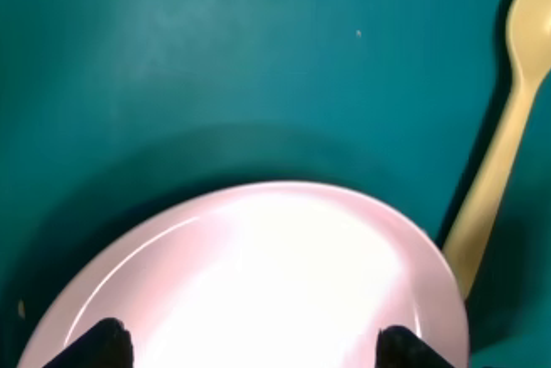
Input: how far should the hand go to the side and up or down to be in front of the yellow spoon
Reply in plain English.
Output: Depth aside, aligning with the yellow spoon needs a move of 4.7 inches right and 1.2 inches up.
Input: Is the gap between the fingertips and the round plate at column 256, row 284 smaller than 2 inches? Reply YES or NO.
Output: NO
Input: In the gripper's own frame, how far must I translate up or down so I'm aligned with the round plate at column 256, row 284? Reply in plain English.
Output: In the gripper's frame, the vertical correction needed to align with the round plate at column 256, row 284 is 2.8 inches down.
